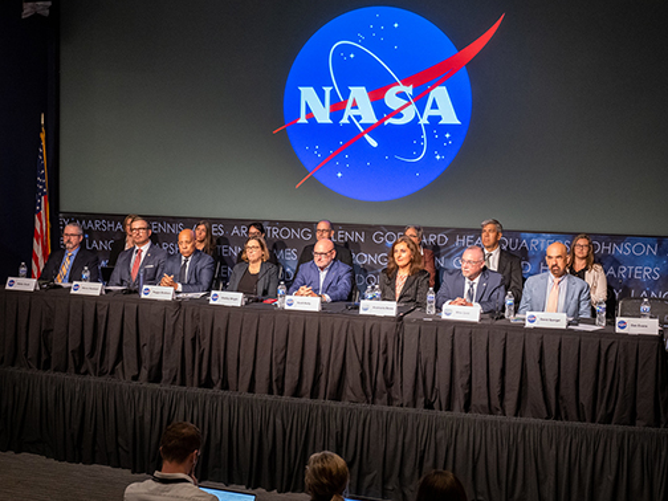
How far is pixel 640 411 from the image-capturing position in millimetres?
4232

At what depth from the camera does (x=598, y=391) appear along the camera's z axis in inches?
171

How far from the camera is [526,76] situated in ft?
24.0

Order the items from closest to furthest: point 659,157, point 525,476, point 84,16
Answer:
point 525,476, point 659,157, point 84,16

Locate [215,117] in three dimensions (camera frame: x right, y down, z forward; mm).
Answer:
(-1302, -1460, 8144)

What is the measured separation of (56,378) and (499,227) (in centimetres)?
388

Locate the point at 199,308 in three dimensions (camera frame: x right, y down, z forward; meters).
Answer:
(-0.90, 0.38, 4.92)

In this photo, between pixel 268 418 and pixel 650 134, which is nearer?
pixel 268 418

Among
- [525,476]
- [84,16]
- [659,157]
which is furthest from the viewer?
[84,16]

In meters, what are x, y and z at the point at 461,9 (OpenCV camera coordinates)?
(1.26, -2.38, 7.43)

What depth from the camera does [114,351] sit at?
508cm

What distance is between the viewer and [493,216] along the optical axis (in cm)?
747

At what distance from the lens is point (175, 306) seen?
498 centimetres

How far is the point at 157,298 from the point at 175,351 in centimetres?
39

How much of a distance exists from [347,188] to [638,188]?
2821 millimetres

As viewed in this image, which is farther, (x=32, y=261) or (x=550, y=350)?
(x=32, y=261)

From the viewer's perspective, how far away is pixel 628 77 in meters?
7.07

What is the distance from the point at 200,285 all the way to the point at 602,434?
126 inches

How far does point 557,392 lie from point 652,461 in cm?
63

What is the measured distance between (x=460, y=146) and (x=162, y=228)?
3.37 metres

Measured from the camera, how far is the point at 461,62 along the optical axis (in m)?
7.45

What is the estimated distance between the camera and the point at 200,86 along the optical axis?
8164mm

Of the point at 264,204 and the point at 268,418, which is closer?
the point at 268,418
